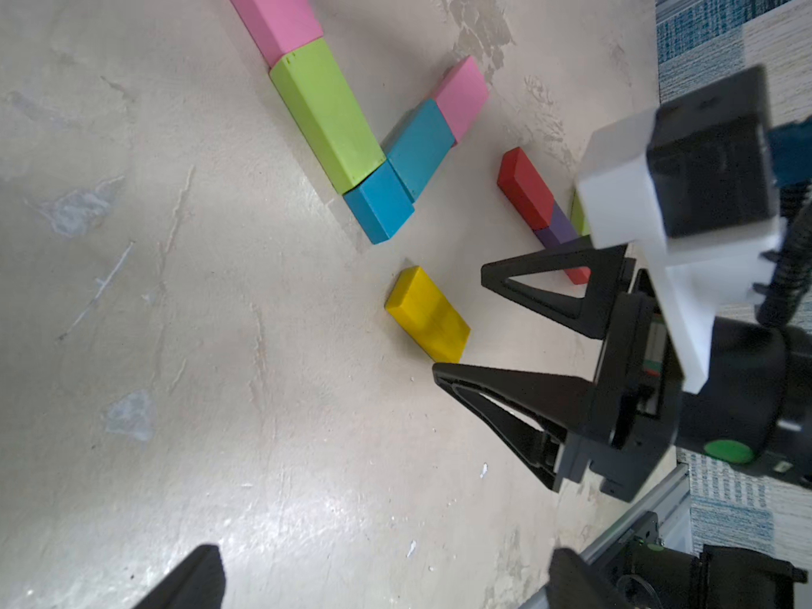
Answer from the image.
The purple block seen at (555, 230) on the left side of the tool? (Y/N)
N
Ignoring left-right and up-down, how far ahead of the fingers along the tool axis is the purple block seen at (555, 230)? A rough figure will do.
Around 0.28 m
